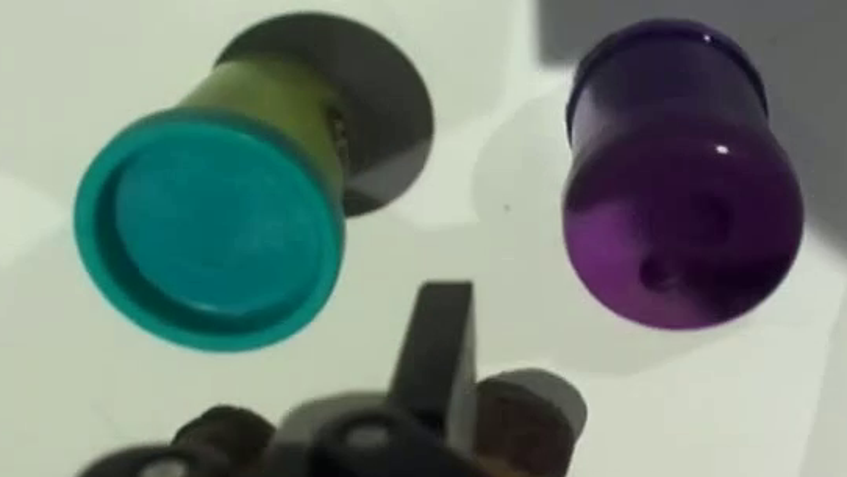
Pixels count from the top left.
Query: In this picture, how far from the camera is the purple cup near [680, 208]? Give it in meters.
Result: 0.210 m.
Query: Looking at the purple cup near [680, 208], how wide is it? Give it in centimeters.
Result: 4.2 cm.
